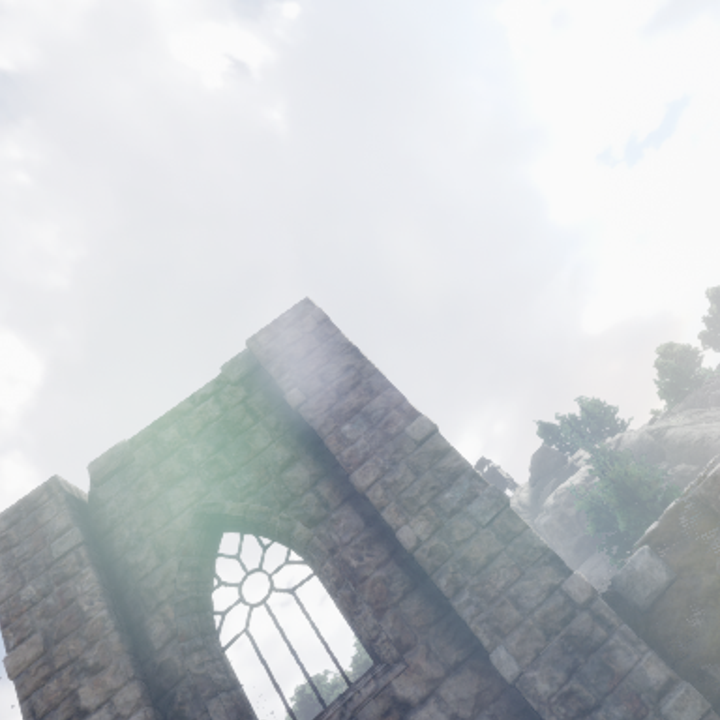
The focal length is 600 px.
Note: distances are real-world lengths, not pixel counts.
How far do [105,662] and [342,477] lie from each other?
3562 millimetres

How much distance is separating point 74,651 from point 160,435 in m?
3.02

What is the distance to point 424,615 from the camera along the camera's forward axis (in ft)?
24.4

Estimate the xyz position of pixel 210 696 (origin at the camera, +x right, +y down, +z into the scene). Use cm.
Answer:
(-175, 392, 750)

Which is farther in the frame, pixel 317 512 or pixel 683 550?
pixel 317 512

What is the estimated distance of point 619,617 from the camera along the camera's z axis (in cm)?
675

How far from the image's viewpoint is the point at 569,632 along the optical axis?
6.74 m

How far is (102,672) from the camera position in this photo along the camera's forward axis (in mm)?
7564

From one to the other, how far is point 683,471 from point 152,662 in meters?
68.3

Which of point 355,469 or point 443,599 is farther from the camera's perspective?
point 355,469

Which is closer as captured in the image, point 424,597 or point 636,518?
point 424,597

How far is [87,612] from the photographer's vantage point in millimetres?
8006

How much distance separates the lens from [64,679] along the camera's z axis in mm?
7617

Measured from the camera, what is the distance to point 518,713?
22.1ft

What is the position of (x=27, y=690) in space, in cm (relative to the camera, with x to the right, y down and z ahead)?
(-399, 393, 766)

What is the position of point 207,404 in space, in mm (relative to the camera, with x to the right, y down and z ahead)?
(-2446, 681, 9736)

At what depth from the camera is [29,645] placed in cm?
791

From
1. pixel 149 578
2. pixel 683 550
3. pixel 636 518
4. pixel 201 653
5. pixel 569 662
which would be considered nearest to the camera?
pixel 569 662

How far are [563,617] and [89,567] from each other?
6016mm

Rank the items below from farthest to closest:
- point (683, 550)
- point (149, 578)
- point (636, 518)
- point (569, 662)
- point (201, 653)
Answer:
1. point (636, 518)
2. point (149, 578)
3. point (201, 653)
4. point (683, 550)
5. point (569, 662)

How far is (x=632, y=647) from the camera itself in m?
6.56

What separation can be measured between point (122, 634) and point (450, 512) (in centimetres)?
437

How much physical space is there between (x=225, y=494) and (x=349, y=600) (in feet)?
7.64
